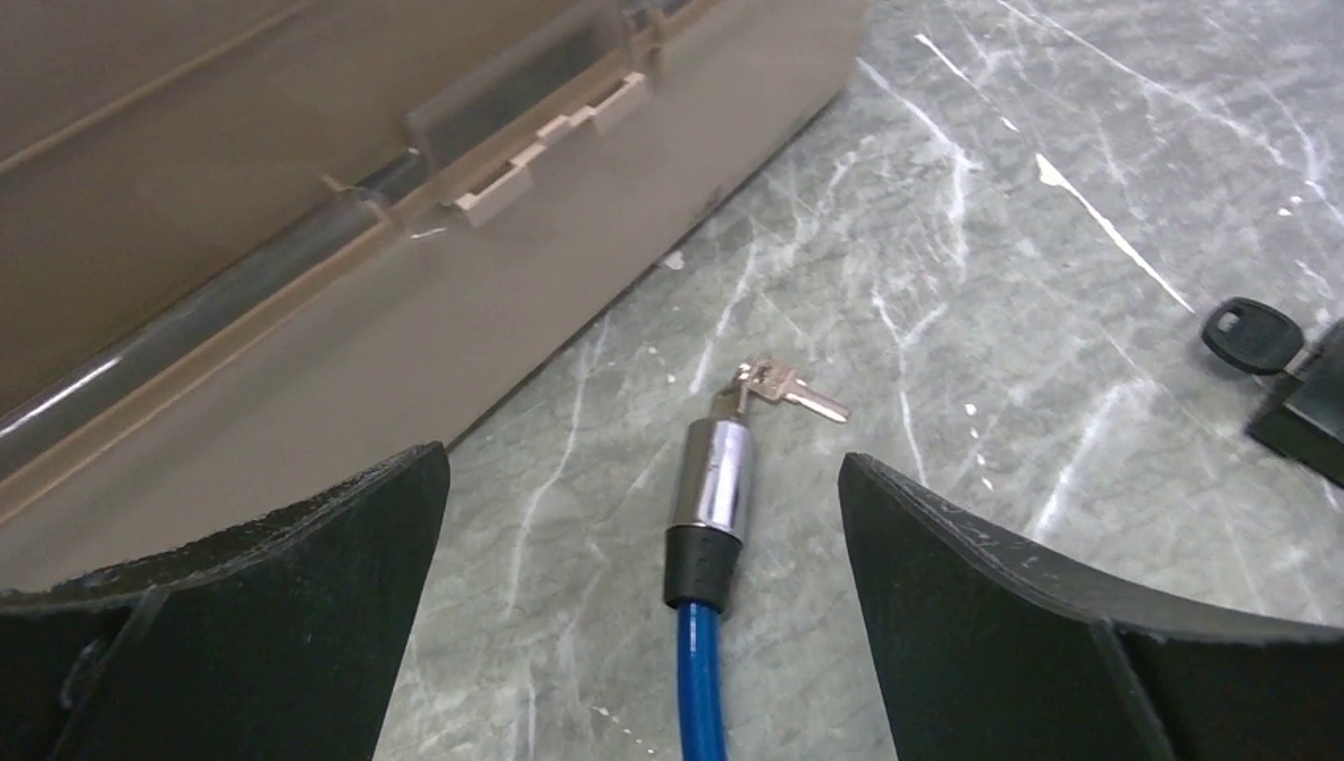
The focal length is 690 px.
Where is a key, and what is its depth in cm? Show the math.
Pixel: (767, 376)
Edge pixels: (740, 365), (846, 418)
Size in pixels = √((846 - 740)² + (418 - 365)²) = 119 px
Actual size ≈ 4.4 cm
Distance = focal length × actual size / size in pixels = 690 × 4.4 / 119 = 25.5 cm
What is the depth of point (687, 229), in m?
0.30
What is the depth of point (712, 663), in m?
0.20
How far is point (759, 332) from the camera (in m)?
0.28
